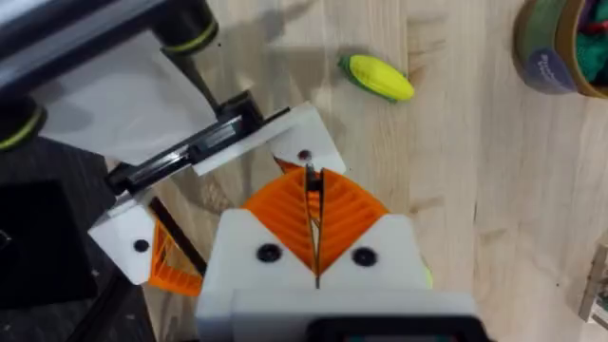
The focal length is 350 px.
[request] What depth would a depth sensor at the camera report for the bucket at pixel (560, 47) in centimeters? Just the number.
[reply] 32.8
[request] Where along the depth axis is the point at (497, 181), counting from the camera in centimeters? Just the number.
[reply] 45.5
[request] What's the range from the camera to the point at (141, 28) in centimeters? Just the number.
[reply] 9.5
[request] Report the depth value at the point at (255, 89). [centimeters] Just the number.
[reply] 39.2
